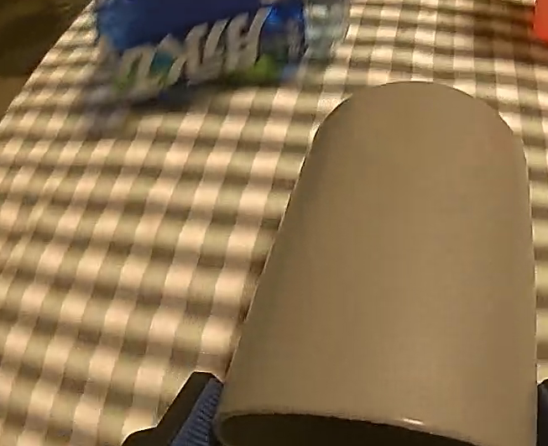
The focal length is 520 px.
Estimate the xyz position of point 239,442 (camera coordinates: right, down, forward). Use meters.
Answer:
(-0.010, 0.051, 0.115)

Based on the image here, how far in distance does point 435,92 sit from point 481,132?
17mm

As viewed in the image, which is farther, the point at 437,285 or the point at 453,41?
the point at 453,41

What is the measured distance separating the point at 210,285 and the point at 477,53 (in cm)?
17.2

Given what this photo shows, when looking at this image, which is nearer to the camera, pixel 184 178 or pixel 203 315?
pixel 203 315

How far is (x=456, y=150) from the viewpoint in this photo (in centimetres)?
11.8

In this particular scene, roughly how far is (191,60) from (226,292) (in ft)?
0.342

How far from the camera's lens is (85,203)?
21.9 cm

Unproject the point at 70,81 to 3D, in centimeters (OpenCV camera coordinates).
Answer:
(-11.8, -7.9, 27.2)

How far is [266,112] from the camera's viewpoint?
23.2 centimetres

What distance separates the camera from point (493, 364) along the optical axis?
87 mm

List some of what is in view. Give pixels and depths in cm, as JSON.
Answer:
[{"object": "bottle", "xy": [212, 14], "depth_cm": 20.4}, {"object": "grey cup", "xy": [405, 270], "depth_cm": 9.7}]

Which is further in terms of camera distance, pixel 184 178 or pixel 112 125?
pixel 112 125

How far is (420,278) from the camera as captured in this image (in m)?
0.095

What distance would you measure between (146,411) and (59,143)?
0.146m

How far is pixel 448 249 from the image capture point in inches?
3.93

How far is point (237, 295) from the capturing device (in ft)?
0.599

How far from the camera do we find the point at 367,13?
0.266m
